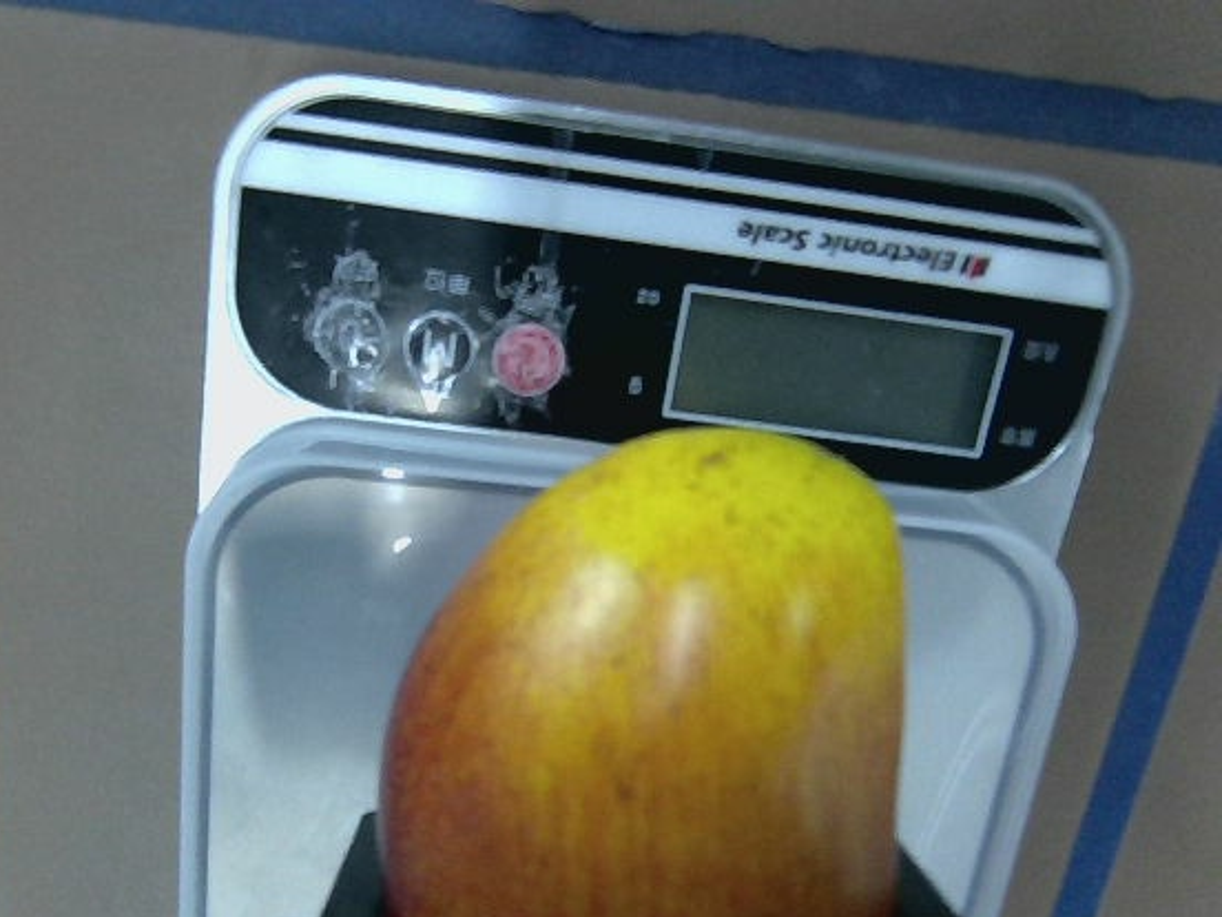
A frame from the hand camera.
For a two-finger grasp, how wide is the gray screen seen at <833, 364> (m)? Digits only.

0.021

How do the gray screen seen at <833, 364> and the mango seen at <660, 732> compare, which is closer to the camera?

mango

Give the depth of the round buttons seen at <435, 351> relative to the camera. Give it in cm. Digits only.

17.2

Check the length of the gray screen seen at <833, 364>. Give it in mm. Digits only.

56

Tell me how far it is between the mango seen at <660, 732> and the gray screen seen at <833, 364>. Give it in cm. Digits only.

8.9

